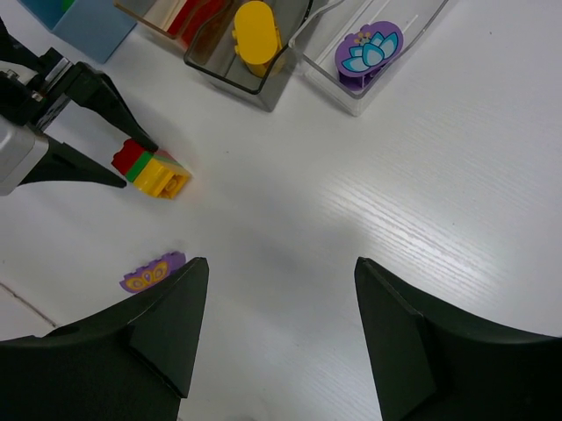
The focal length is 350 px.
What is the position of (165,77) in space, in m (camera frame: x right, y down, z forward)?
(-0.135, -0.152, 0.379)

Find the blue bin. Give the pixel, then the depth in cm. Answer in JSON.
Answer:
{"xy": [83, 24], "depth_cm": 34.1}

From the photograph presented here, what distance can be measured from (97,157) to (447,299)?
0.401 metres

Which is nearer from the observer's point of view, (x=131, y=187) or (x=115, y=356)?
(x=115, y=356)

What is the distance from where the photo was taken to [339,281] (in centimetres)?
34.2

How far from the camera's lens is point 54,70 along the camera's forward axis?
22.1cm

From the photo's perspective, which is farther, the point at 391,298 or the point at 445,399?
the point at 391,298

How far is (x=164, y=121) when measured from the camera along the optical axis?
1.241 ft

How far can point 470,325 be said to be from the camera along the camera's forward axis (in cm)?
7.4

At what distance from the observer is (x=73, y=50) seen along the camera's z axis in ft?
1.307

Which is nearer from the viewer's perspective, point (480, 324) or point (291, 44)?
point (480, 324)

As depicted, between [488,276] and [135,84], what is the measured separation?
417 millimetres

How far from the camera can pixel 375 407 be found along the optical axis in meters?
0.333

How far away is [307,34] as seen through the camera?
13.93 inches

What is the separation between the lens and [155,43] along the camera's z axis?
38.2cm

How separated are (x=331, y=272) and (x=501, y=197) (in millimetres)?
174

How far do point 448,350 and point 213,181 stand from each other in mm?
327

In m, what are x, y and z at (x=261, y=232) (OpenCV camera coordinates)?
(-0.027, 0.019, 0.357)
